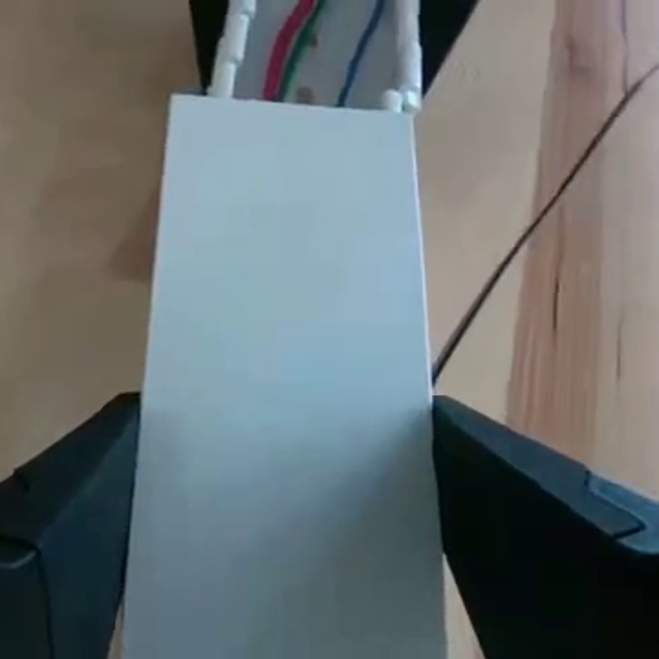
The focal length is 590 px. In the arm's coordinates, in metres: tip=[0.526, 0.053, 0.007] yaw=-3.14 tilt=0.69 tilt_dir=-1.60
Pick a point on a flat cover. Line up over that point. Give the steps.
Flat cover: pixel (284, 348)
Going straight down, the gripper lands at: (303, 425)
Gap right in the image ≈ -0.005 m
Gap up in the image ≈ 0.009 m
Image right, in the arm's axes = (cos(yaw), sin(yaw)) = (cos(-3.14), sin(-3.14)) = (-1.000, -0.002)
Image up, in the arm's axes = (-sin(yaw), cos(yaw)) = (0.002, -1.000)
Move = gap right × image right + gap up × image up = -0.005 × (-1.000, -0.002) + 0.009 × (0.002, -1.000) = (0.005, -0.009) m
Target = tip + move = (0.526, 0.053) + (0.005, -0.009) = (0.531, 0.044) m
Length of the move = √(0.005² + (-0.009)²) = 0.010 m
Lined up already (within 0.02 m)? 0.010 < 0.02, so yes
